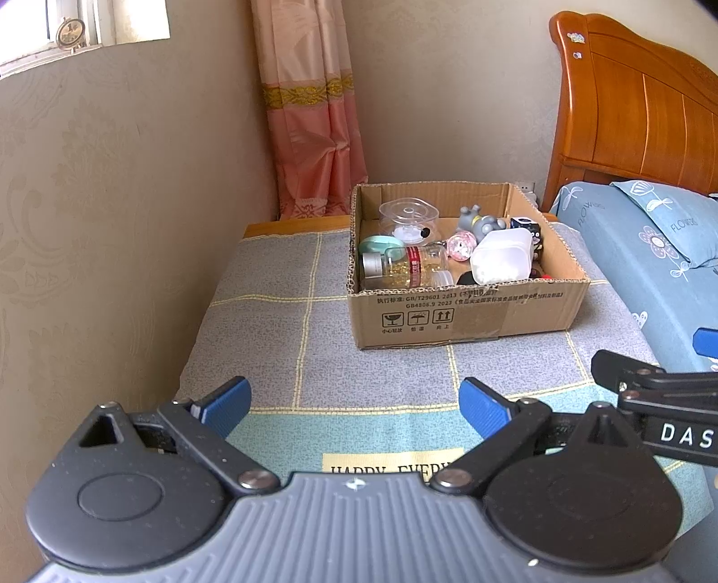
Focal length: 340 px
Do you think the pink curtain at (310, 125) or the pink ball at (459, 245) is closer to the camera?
The pink ball
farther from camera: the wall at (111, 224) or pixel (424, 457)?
The wall at (111, 224)
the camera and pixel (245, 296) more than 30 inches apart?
No
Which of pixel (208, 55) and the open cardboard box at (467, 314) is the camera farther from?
Pixel (208, 55)
